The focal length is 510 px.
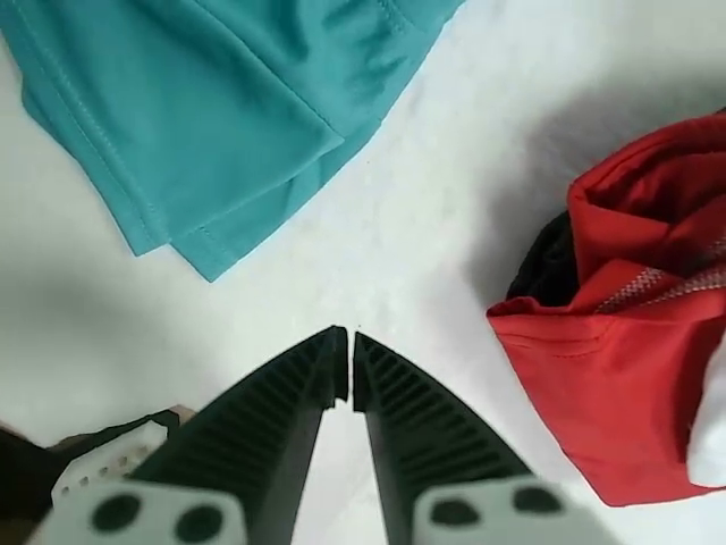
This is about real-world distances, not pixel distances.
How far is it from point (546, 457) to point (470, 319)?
0.300 feet

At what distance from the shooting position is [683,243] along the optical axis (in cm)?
19.2

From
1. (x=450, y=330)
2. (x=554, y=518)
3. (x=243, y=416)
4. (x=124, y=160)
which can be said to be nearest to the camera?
(x=554, y=518)

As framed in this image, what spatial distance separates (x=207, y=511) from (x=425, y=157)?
181 mm

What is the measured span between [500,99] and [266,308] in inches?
5.53

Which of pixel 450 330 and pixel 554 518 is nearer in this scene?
pixel 554 518

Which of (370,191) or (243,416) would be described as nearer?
(243,416)

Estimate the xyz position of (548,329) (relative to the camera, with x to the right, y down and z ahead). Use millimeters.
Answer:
(68, 22, 198)

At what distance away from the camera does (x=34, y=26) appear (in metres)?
0.198

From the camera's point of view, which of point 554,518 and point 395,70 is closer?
point 554,518

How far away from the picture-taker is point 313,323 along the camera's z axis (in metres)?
0.243

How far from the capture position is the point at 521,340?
0.720 ft

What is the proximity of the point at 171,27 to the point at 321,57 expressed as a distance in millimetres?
59

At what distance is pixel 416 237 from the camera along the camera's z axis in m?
0.235

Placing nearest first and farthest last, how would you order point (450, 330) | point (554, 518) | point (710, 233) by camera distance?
point (554, 518) → point (710, 233) → point (450, 330)

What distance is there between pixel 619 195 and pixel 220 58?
16.8 cm

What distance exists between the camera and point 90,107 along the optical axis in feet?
0.683

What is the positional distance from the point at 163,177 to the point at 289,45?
7.6 cm

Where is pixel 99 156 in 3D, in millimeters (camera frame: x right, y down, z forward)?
(-114, -49, 214)

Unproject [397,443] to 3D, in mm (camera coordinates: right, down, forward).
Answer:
(4, 30, 91)

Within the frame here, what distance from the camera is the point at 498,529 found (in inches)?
2.76

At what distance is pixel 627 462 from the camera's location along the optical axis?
0.232 meters

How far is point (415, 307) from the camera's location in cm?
24.5
